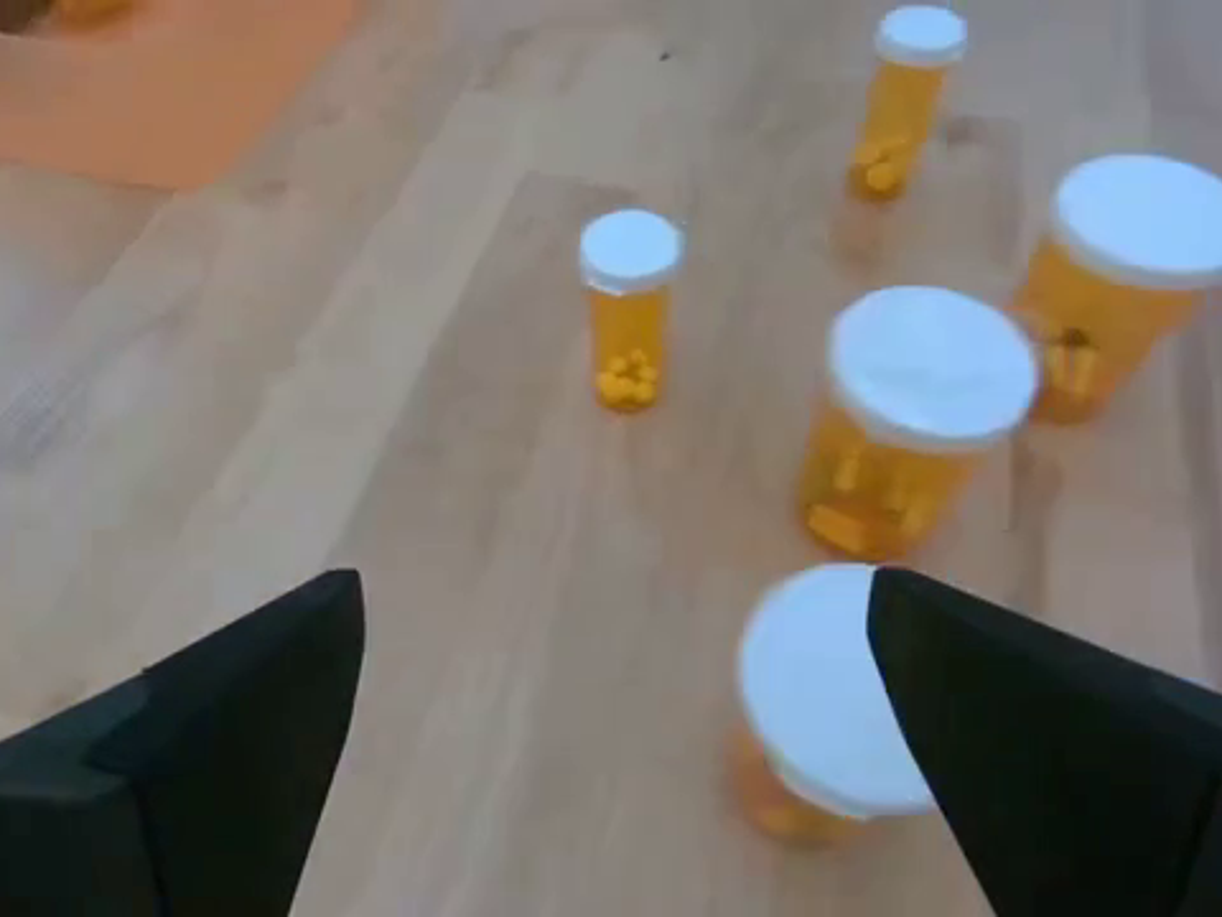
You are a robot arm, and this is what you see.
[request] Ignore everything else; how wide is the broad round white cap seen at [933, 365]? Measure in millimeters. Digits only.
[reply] 44
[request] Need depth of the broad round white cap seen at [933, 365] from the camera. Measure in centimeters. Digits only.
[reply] 18.3
